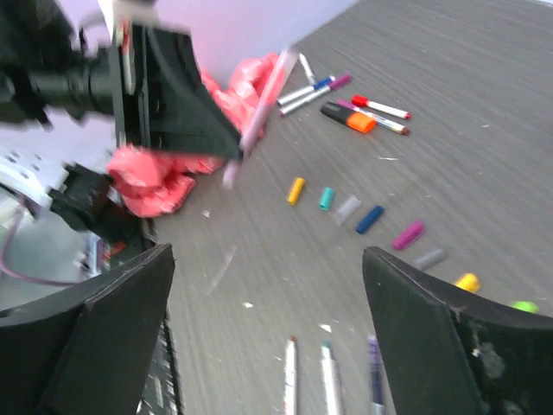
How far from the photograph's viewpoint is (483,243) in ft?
1.153

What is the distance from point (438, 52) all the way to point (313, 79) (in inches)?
8.30

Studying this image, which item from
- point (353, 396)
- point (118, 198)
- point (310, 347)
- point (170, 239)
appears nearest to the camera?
point (353, 396)

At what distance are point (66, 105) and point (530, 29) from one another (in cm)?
61.5

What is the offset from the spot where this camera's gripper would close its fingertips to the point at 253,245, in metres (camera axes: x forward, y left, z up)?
(0.330, 0.024, -0.030)

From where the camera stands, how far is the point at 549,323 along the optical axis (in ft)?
0.198

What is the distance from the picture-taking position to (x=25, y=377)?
61 mm

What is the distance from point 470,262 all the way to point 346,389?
18.0 cm

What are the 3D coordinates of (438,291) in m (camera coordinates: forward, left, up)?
(0.090, -0.045, -0.022)

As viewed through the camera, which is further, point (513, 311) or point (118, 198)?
point (118, 198)

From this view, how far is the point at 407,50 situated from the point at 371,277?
1.868 ft

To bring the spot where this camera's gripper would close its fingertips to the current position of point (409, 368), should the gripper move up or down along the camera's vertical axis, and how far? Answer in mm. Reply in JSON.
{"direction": "down", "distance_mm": 28}

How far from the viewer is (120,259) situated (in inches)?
22.56

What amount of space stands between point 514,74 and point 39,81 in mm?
564

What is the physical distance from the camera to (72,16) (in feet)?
2.043

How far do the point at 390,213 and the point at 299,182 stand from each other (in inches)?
5.45

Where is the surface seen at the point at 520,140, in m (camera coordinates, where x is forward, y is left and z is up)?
(0.397, -0.294, 0.084)

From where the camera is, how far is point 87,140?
788mm

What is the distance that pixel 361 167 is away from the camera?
1.562ft

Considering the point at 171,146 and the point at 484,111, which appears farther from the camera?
the point at 484,111

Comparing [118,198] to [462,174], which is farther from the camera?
[118,198]

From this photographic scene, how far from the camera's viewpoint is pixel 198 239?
1.751ft

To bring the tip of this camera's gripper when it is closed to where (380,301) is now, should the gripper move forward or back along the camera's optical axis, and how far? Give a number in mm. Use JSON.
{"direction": "back", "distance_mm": 26}

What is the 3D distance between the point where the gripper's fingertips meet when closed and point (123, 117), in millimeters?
194

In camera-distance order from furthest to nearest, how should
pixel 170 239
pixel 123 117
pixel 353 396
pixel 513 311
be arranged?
pixel 170 239
pixel 353 396
pixel 123 117
pixel 513 311

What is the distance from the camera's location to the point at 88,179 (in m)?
0.520

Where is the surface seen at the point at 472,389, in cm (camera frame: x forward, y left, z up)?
(6.9, -4.1, -3.7)
